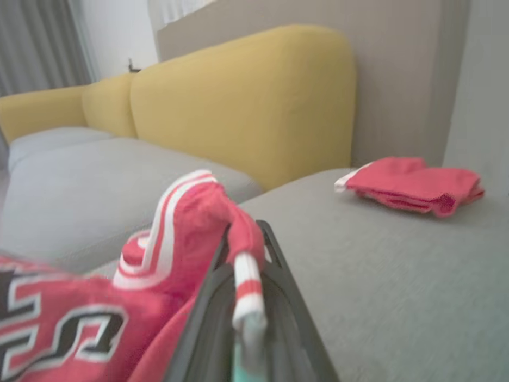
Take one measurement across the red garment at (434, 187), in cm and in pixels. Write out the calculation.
Actual size ~ 18.7 cm
Endpoints: (352, 173), (481, 196)
Apparent size = sqrt((481 - 352)**2 + (196 - 173)**2) = 131 px
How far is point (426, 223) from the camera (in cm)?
31.8
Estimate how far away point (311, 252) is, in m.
0.278
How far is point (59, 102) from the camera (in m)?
2.122
